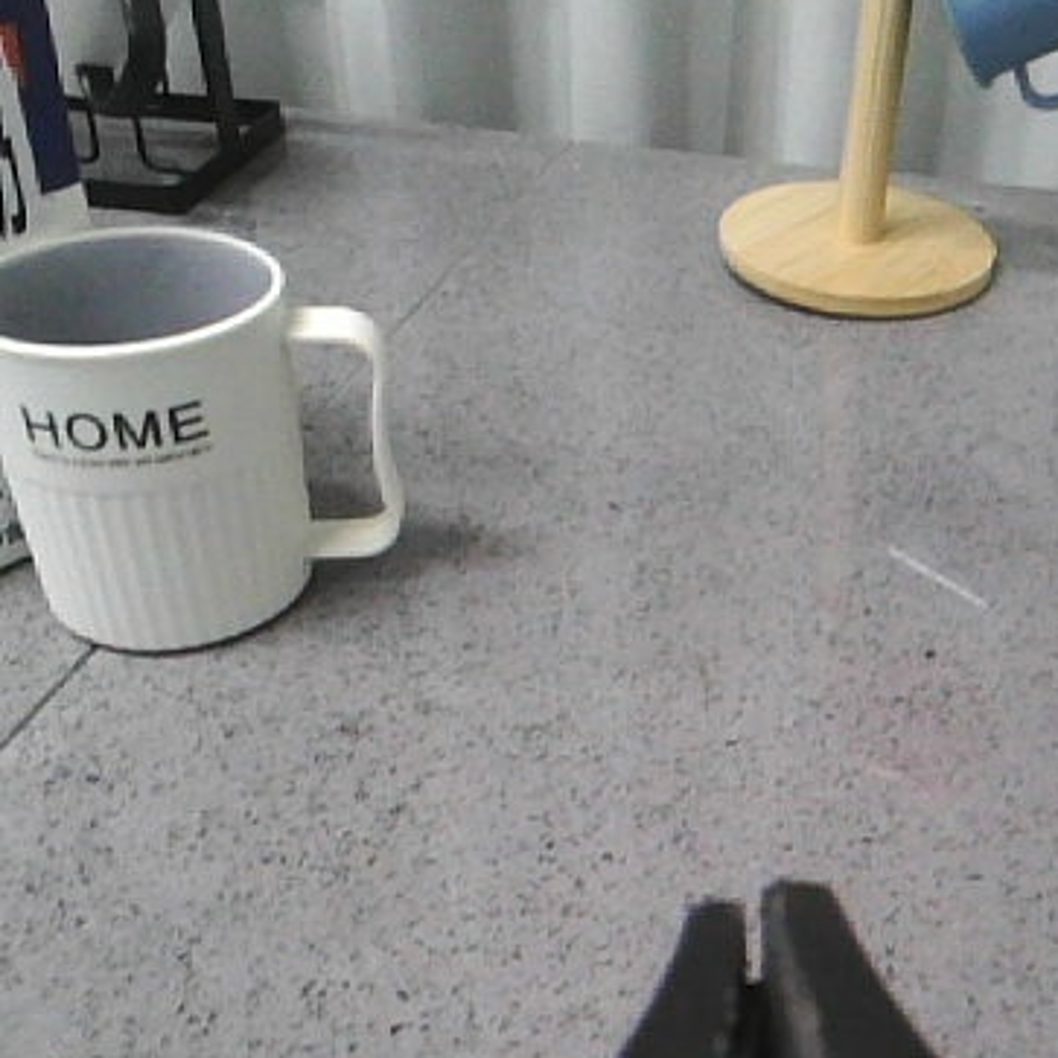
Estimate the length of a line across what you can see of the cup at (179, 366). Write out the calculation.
True span ≈ 11.5 cm
Edge pixels: (132, 229), (265, 618)
Apparent span = √((265 - 132)² + (618 - 229)²) = 411 px
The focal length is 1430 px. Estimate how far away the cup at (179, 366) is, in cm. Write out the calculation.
Depth = focal length × true span / apparent span = 1430 × 11.5 / 411 = 40.0 cm
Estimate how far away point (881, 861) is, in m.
0.36
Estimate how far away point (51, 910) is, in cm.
33.7
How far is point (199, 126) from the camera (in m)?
0.76
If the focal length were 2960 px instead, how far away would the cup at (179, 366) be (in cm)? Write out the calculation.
Depth = focal length × true span / apparent span = 2960 × 11.5 / 411 = 82.8 cm
